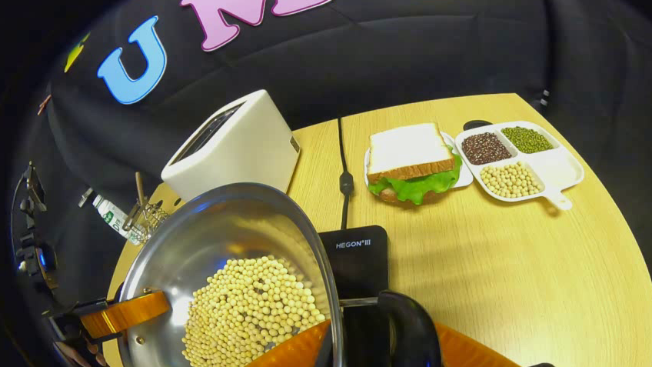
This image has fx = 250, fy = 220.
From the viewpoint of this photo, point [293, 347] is 0.094 metres away.
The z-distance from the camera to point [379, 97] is 0.631 metres.
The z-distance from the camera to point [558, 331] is 0.099 metres.
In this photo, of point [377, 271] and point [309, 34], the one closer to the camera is point [377, 271].
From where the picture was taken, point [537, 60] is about 0.436 metres away.
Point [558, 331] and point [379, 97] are 0.672 metres apart.
